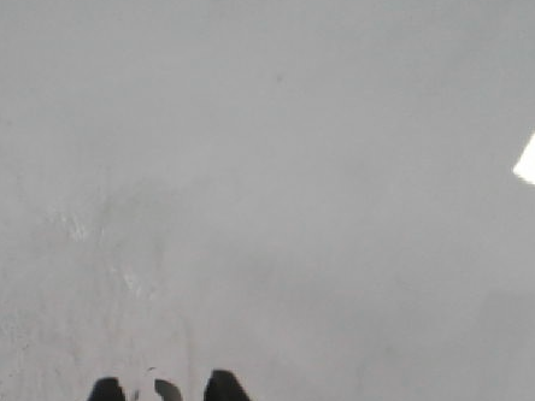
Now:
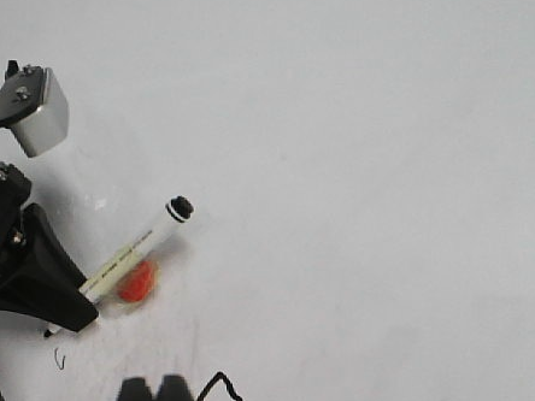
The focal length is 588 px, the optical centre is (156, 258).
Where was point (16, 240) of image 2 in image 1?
moved
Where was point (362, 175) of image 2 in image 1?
[397, 83]
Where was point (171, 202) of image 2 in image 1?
moved
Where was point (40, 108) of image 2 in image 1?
moved
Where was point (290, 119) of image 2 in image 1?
[280, 26]
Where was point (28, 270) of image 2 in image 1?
moved
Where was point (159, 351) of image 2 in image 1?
[139, 378]
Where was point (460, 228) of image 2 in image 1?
out of view
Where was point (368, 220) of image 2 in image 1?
[419, 146]
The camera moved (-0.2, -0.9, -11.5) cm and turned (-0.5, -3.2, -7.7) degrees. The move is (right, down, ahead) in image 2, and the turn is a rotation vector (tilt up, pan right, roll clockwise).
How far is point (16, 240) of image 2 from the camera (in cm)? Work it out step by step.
Same point in image 1: it moved, so can't triangulate
Estimated depth ≈ 34.6 cm
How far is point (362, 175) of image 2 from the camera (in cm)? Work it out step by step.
Same point in image 1: (397, 83)
Lens distortion: small
Corrected for the turn = (397, 83) rotated by (0.5, 3.2, 7.7) degrees = (459, 110)
Shift in x = 459 − 362 = 97 px
Pixels from centre = 459 − 156 = 303 px
Depth = (focal length × move right − pixels from centre × move ahead) / shift = (588 × (-0.2) − 303 × (-11.5)) / 97 = (-117.6 − (-3484.5)) / 97 = 3366.9 / 97 = 34.7 cm
